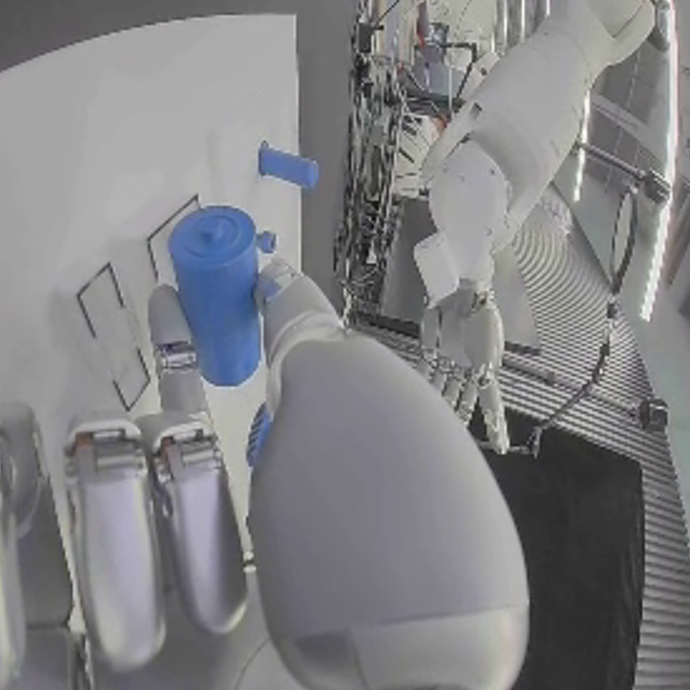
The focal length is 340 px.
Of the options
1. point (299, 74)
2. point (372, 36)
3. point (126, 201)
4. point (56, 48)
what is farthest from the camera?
point (372, 36)

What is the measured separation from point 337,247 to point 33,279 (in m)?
0.569

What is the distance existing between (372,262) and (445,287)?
54.3 centimetres

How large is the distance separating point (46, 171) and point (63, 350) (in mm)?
54

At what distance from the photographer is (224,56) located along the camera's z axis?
0.169 metres

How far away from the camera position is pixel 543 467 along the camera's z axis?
3.607 feet

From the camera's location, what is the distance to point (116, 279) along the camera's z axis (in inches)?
4.65

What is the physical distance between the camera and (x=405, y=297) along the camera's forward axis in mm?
813

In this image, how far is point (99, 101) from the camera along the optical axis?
93mm

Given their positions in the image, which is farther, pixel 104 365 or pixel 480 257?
pixel 480 257

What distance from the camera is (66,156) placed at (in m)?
0.084

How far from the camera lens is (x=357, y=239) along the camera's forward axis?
726mm

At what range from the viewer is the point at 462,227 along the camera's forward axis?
0.314 meters

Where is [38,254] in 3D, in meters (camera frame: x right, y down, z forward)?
(-0.100, -0.027, 0.080)

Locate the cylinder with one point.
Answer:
(217, 292)

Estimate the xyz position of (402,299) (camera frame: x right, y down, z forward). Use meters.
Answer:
(0.138, -0.086, 0.810)

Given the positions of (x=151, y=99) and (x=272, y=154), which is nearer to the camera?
(x=151, y=99)

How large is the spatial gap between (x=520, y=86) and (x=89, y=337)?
40.2 cm
